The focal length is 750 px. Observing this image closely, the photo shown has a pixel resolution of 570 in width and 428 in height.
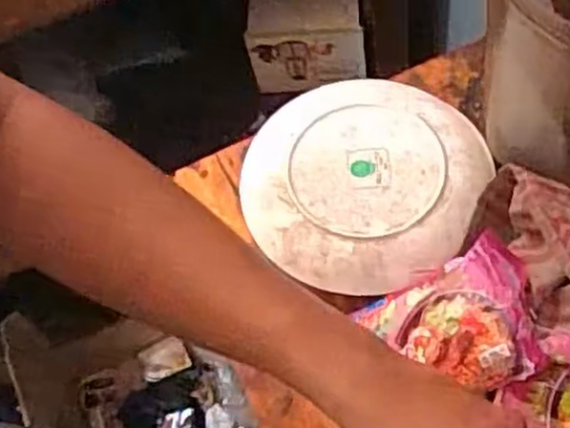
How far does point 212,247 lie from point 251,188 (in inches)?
7.44

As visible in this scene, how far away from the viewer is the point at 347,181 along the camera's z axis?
59.2cm

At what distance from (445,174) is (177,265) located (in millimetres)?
262

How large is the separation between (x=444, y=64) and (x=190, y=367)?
982 mm

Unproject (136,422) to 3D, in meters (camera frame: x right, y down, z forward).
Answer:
(-0.281, 0.400, 1.473)

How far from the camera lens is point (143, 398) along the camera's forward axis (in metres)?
1.506

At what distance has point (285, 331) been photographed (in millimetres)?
379

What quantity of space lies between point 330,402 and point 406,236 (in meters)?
0.211

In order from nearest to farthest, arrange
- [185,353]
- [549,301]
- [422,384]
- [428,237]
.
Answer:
[422,384] → [549,301] → [428,237] → [185,353]

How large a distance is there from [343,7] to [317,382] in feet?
2.996

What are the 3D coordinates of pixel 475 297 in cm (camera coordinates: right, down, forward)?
(13.2, 5.8, 50.8)

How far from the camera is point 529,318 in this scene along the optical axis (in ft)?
1.601

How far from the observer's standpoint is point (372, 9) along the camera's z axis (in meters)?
1.085

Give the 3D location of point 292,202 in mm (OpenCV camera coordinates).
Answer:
(7, -9, 586)

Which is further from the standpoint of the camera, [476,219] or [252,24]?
[252,24]

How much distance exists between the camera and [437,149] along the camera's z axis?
1.931 feet

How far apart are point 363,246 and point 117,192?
20.7cm

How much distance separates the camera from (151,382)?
1.527 meters

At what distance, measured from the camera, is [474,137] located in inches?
24.28

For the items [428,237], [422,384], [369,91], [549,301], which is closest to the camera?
[422,384]

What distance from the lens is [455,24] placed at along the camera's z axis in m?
1.035

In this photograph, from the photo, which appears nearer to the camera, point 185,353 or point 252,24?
point 252,24

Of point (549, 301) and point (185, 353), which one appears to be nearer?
point (549, 301)
